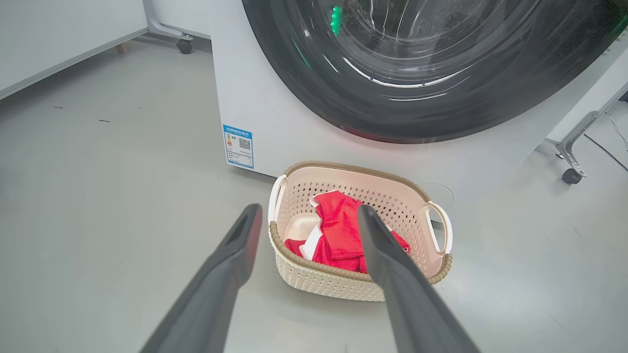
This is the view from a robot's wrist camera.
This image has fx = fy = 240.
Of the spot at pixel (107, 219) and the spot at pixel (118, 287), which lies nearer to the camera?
spot at pixel (118, 287)

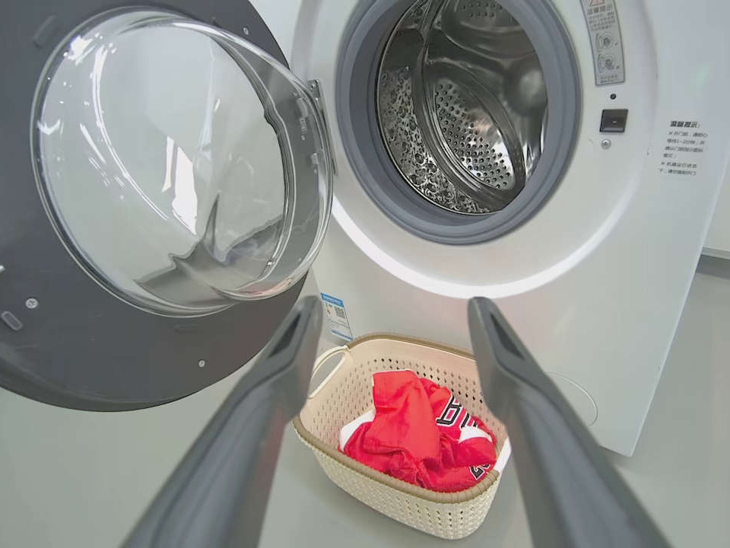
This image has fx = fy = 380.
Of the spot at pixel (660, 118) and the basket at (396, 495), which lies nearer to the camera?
spot at pixel (660, 118)

